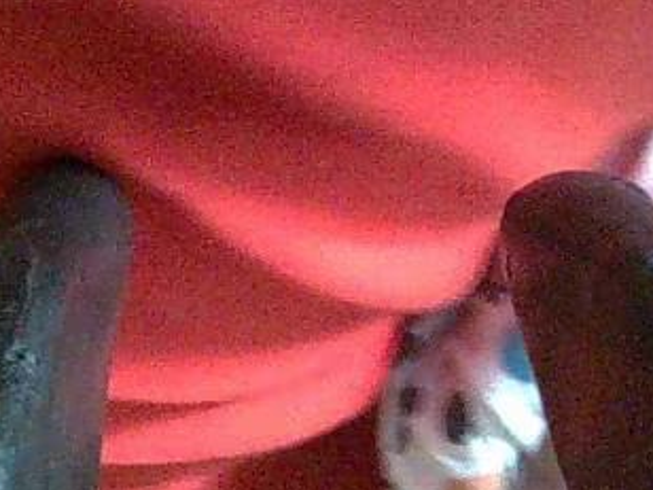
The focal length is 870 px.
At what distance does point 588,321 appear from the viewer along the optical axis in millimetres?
84

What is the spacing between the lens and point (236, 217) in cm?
10.8

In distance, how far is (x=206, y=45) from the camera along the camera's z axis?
8.5 cm

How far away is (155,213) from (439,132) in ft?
0.116

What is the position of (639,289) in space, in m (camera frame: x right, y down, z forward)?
(0.027, 0.004, 0.077)

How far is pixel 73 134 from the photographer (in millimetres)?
92

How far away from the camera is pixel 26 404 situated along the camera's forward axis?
0.063 m

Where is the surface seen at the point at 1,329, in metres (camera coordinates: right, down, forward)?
(-0.025, 0.007, 0.066)

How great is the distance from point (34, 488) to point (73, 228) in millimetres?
24

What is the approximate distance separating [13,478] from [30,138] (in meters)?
0.043

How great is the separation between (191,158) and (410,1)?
0.107 feet

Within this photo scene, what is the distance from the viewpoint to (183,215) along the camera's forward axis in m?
0.105

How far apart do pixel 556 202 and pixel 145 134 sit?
4.5 centimetres

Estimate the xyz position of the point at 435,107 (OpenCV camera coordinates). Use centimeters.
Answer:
(1.2, -1.5, 9.4)

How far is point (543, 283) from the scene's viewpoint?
3.69 inches

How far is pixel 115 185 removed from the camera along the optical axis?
8.7cm

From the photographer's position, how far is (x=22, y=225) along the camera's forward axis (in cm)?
7.6
